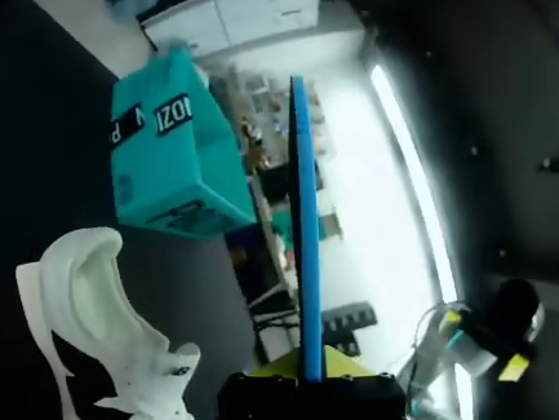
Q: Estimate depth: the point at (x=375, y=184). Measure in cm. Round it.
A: 325 centimeters
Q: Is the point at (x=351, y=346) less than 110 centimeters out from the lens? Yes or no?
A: no
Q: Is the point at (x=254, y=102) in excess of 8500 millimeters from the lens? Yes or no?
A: no
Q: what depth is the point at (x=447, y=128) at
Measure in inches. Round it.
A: 113 inches
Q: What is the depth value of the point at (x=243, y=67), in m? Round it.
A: 3.27 meters
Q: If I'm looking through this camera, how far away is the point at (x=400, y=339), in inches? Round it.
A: 114 inches
